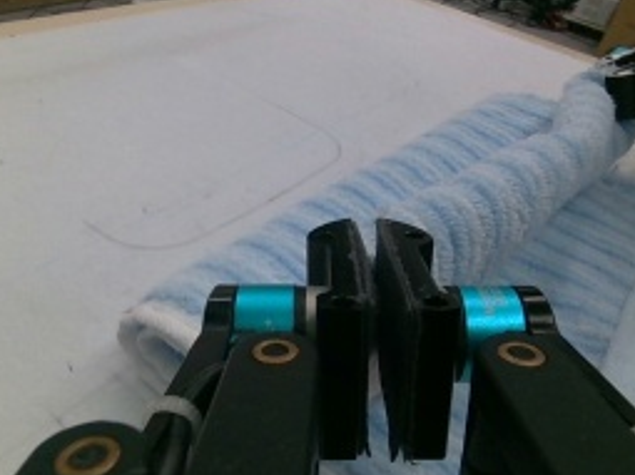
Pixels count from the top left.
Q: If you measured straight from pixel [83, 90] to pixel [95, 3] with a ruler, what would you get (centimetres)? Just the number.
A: 225.6
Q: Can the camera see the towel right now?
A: yes
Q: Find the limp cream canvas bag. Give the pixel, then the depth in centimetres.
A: not in frame
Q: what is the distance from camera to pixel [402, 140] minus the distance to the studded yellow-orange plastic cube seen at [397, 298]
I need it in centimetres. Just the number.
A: studded yellow-orange plastic cube not found
